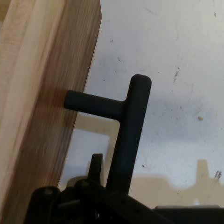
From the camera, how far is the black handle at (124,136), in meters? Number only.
0.16
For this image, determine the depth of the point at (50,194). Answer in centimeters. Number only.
12
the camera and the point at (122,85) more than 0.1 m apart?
yes
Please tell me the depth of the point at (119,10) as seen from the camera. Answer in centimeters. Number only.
29
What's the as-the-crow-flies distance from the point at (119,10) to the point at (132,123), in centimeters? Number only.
16
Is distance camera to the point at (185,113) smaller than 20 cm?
no
